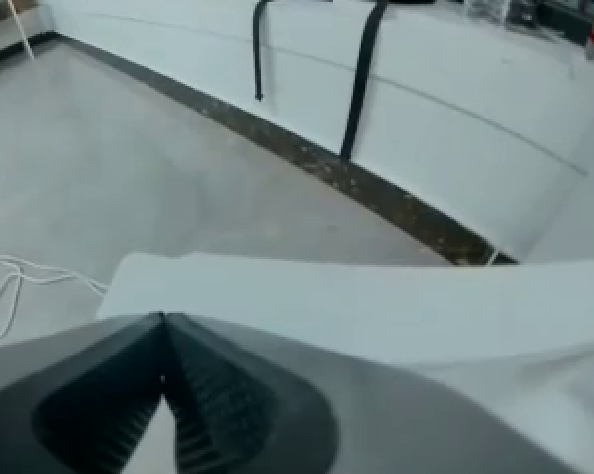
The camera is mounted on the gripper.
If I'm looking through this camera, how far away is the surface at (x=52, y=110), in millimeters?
891 mm.
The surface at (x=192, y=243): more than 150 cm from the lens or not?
No.
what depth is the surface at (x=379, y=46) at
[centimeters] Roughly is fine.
45 cm.
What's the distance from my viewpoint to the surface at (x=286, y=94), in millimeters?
635 mm.
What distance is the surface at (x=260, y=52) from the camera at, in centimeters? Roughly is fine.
57 cm.
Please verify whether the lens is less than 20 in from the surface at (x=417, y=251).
No.
